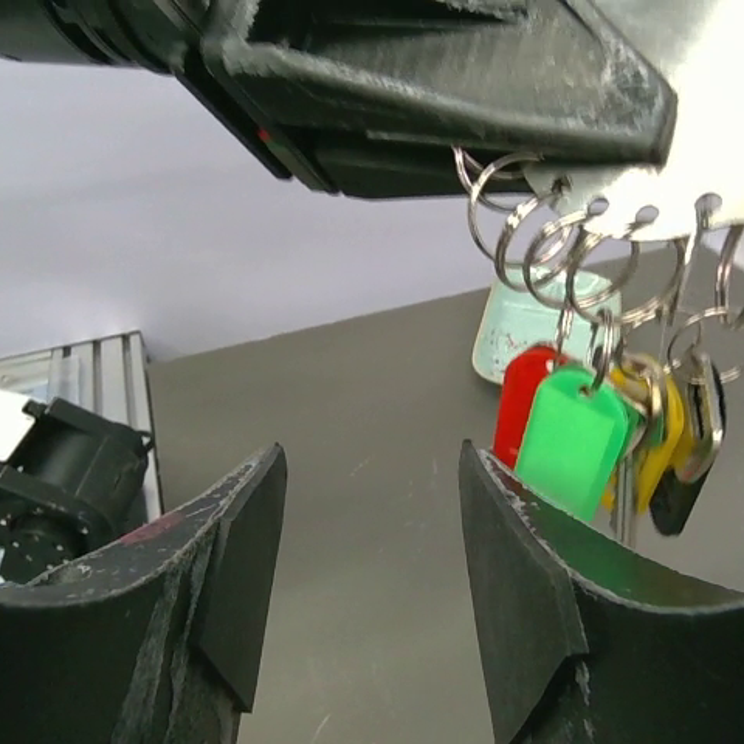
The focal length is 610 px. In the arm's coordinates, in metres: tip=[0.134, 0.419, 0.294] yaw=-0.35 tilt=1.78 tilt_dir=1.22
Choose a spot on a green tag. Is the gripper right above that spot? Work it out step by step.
Green tag: at (574, 439)
Where the gripper would land: below the picture
Gap right in the picture ≈ 0.042 m
Gap up in the picture ≈ -0.013 m, ignoring height (the point only appears above the landing spot because of the viewpoint)
Picture right, in the arm's axes = (cos(yaw), sin(yaw)) = (cos(-0.35), sin(-0.35)) = (0.939, -0.343)
Picture up, in the arm's axes = (-sin(yaw), cos(yaw)) = (0.343, 0.939)
Move = gap right · picture right + gap up · picture up = 0.042 · (0.939, -0.343) + (-0.013) · (0.343, 0.939) = (0.035, -0.027) m
Target = tip + move = (0.134, 0.419) + (0.035, -0.027) = (0.169, 0.392) m
Distance to move = √(0.035² + (-0.027)²) = 0.044 m
Lined up (within 0.02 m)? 0.044 ≥ 0.02, so no
